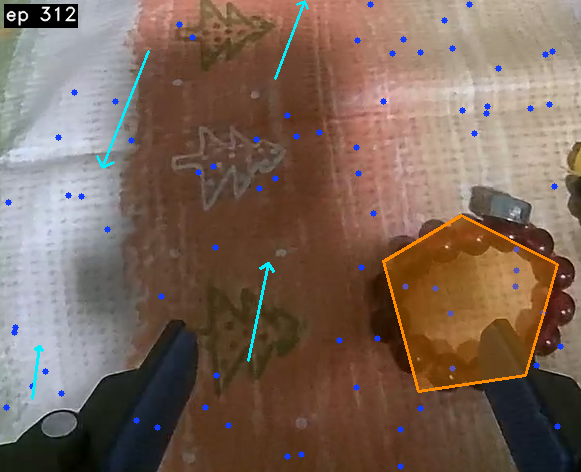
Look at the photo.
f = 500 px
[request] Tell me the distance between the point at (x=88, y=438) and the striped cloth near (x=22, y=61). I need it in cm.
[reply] 20.9
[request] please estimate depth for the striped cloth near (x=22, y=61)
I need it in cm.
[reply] 21.4
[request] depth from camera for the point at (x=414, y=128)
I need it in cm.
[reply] 18.6
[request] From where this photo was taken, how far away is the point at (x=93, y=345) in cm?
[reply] 17.1
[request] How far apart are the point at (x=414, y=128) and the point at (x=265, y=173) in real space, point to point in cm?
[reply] 6.0
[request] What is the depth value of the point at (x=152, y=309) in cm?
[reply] 17.3
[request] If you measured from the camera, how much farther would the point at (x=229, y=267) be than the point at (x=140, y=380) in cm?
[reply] 8.2
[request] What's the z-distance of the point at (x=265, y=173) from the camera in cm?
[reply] 18.5
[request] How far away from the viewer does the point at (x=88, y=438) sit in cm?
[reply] 7.7
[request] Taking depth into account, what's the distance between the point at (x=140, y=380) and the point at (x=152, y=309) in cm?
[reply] 8.2
